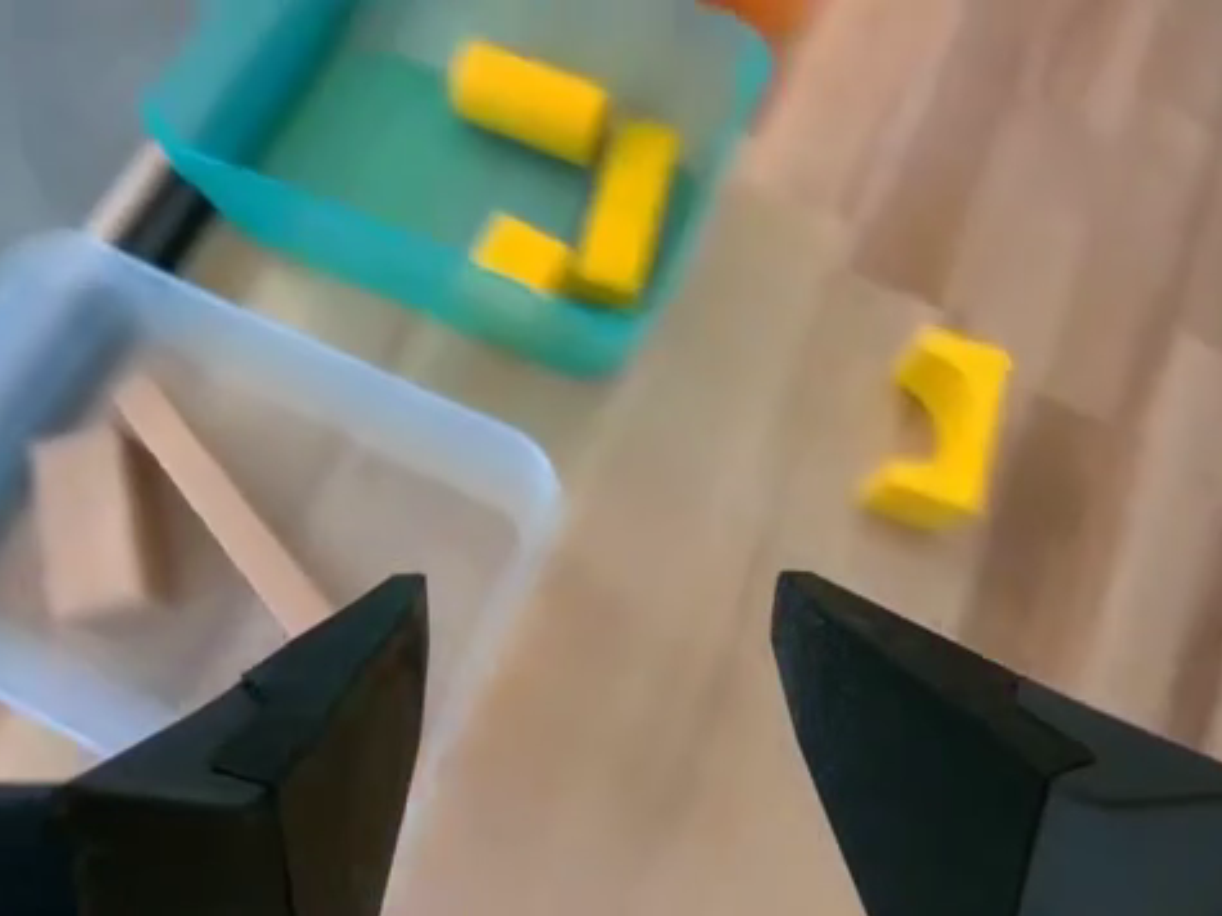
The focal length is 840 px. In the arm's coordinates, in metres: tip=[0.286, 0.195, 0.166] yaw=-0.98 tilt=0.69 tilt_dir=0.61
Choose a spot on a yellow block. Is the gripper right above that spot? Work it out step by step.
Yellow block: at (533, 101)
Going straight down, the gripper lands at: (578, 704)
Error right in the picture: about -0.013 m
Error up in the picture: about 0.219 m
Picture right, in the arm's axes = (cos(yaw), sin(yaw)) = (cos(-0.98), sin(-0.98)) = (0.557, -0.830)
Picture up, in the arm's axes = (-sin(yaw), cos(yaw)) = (0.830, 0.557)
Move = error right * picture right + error up * picture up = -0.013 * (0.557, -0.830) + 0.219 * (0.830, 0.557) = (0.175, 0.133) m
Goal = tip + move = (0.286, 0.195) + (0.175, 0.133) = (0.461, 0.328) m
Distance to move = sqrt(0.175^2 + 0.133^2) = 0.220 m
Lined up (within 0.02 m)? 0.220 >= 0.02, so no
